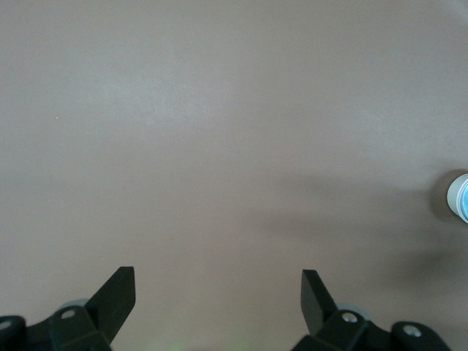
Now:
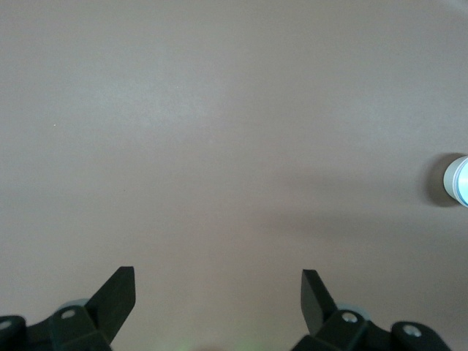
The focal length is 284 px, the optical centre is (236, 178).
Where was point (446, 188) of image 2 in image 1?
[449, 203]
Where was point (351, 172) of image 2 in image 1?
[355, 182]
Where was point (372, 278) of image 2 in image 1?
[370, 290]
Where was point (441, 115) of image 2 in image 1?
[449, 130]
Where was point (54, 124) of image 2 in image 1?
[56, 117]
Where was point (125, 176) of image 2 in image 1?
[126, 174]
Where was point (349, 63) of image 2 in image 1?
[360, 72]
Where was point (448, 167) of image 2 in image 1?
[453, 182]
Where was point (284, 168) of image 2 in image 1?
[288, 174]
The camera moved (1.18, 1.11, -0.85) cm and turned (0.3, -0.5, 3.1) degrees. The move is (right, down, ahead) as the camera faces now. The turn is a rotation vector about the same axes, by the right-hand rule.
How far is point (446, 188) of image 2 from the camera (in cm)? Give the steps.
Match in image 1: (449, 203)
Lens distortion: small
With the camera's turn undone = (449, 203) rotated by (-0.3, 0.5, -3.1) degrees = (454, 193)
Parallax in x = 454 - 446 = 8 px, too small to triangulate
Estimated depth: about 60.3 cm
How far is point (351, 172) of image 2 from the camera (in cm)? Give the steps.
Match in image 1: (355, 182)
Lens distortion: small
With the camera's turn undone = (355, 182) rotated by (-0.3, 0.5, -3.1) degrees = (358, 177)
Parallax in x = 358 - 351 = 7 px, too small to triangulate
Estimated depth: about 62.4 cm
